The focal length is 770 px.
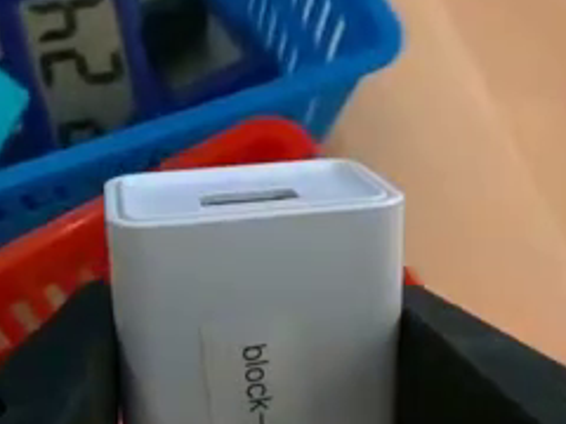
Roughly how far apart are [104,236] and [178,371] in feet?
0.181

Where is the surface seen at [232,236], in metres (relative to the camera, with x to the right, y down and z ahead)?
(-0.006, 0.003, 0.088)

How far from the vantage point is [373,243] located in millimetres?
92

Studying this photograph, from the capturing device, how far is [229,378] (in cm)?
9.3

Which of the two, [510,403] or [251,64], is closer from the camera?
[510,403]

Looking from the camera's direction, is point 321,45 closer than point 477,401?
No

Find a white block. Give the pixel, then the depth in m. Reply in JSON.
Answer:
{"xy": [258, 368], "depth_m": 0.093}

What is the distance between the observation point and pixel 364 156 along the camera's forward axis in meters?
0.214

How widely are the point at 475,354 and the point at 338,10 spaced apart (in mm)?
106

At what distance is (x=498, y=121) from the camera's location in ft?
0.722

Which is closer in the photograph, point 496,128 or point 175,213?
point 175,213

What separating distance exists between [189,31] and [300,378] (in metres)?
0.134

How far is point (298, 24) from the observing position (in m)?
0.190

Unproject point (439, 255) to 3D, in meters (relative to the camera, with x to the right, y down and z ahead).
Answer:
(0.039, 0.011, 0.201)

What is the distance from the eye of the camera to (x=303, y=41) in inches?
7.44

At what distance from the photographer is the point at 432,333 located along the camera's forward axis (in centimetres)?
9.0

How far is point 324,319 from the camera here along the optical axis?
0.304 feet
